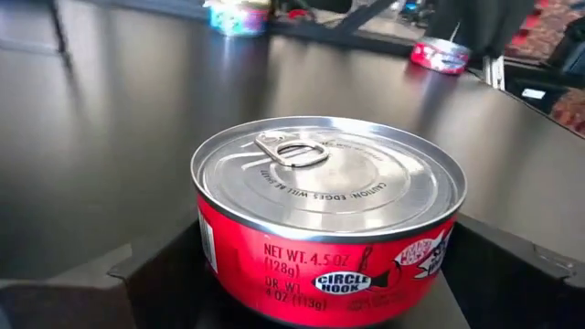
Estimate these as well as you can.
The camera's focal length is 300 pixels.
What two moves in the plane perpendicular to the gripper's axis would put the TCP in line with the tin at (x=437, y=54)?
20.0 cm to the right, 6.4 cm up
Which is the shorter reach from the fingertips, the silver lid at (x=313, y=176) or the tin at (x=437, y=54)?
silver lid
